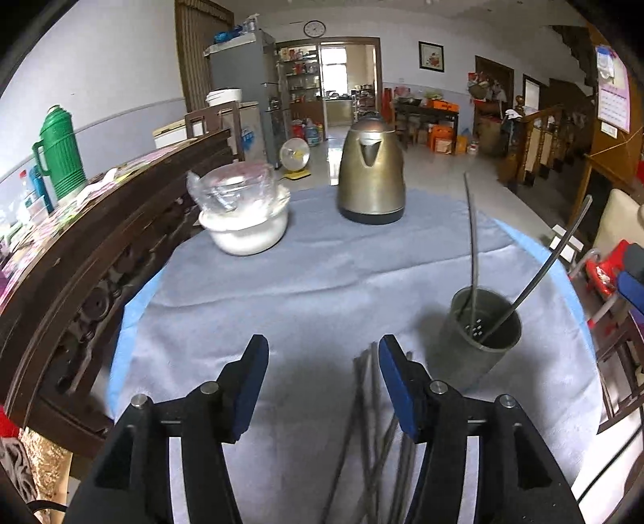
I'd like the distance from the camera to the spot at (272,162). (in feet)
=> roughly 8.6 feet
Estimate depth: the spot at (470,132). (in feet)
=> roughly 11.5 feet
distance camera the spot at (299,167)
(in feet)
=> roughly 7.8 feet
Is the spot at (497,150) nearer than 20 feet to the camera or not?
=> yes
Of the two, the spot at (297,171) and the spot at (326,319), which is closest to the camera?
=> the spot at (326,319)
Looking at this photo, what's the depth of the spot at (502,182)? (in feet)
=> roughly 7.8 feet
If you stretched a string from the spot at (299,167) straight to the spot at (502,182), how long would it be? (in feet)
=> roughly 8.4 feet
